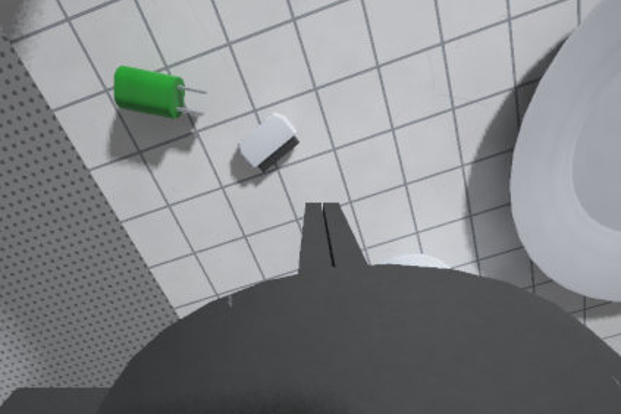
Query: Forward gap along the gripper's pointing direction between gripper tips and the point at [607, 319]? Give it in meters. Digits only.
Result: 0.076
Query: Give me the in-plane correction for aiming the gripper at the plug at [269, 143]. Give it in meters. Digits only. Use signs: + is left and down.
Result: [0.029, -0.019]
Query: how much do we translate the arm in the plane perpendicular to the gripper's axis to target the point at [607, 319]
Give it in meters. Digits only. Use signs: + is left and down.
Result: [-0.260, 0.142]
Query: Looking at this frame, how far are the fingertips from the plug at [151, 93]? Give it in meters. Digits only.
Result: 0.117
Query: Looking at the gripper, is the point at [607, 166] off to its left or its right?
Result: right
